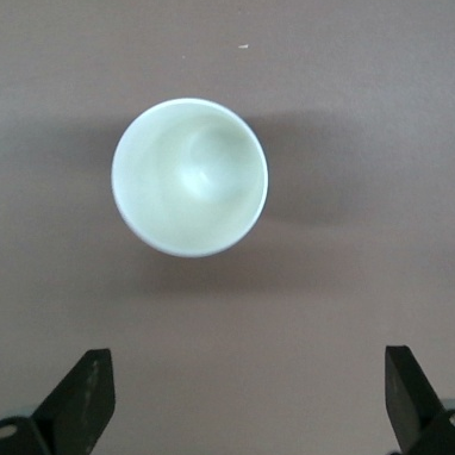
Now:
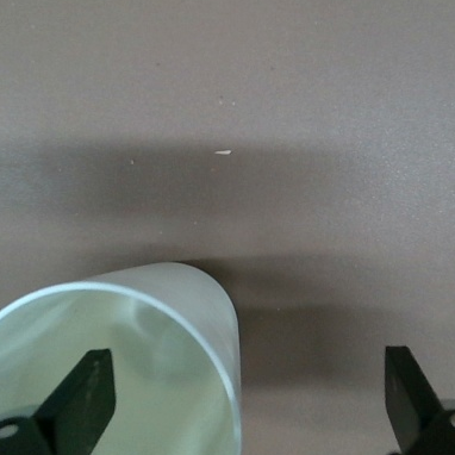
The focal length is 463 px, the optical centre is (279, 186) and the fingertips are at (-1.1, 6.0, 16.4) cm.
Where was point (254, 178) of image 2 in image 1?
[264, 62]
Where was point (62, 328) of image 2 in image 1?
[148, 158]
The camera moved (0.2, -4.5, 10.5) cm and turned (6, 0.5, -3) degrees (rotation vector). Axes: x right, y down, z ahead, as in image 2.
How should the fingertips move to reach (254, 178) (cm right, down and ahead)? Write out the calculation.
Match in image 1: (264, 62)
Lens distortion: small
With the camera's turn undone = (264, 62) rotated by (-6, -0.5, 3) degrees = (265, 112)
Disparity in y = 112 - 178 = -66 px
Pixels from centre = 112 - 186 = -74 px
Depth = (focal length * move down - pixels from centre * move ahead) / disparity = (463 * (-4.5) - (-74) * 10.5) / (-66) = (-2083.5 - (-777)) / (-66) = -1306.5 / (-66) = 19.8 cm
Right of the camera = (x - centre x) * depth / focal length = (254 - 279) * 19.8 / 463 = -1.1 cm
Down from the camera = (y - centre y) * depth / focal length = (178 - 186) * 19.8 / 463 = -0.3 cm
From the fingertips = (right, down, depth) - fingertips = (-1.1, -0.3, 19.8) - (-1.1, 6.0, 16.4) = (0.0, -6.3, 3.4) cm
Between the fingers? no
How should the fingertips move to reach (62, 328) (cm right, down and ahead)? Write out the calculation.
Match in image 1: (148, 158)
Lens distortion: small
With the camera's turn undone = (148, 158) rotated by (-6, -0.5, 3) degrees = (144, 200)
Disparity in y = 200 - 328 = -128 px
Pixels from centre = 200 - 186 = 14 px
Depth = (focal length * move down - pixels from centre * move ahead) / disparity = (463 * (-4.5) - 14 * 10.5) / (-128) = (-2083.5 - 147) / (-128) = -2230.5 / (-128) = 17.4 cm
Right of the camera = (x - centre x) * depth / focal length = (62 - 279) * 17.4 / 463 = -8.2 cm
Down from the camera = (y - centre y) * depth / focal length = (328 - 186) * 17.4 / 463 = 5.3 cm
From the fingertips = (right, down, depth) - fingertips = (-8.2, 5.3, 17.4) - (-1.1, 6.0, 16.4) = (-7.1, -0.7, 1.0) cm
Between the fingers? no
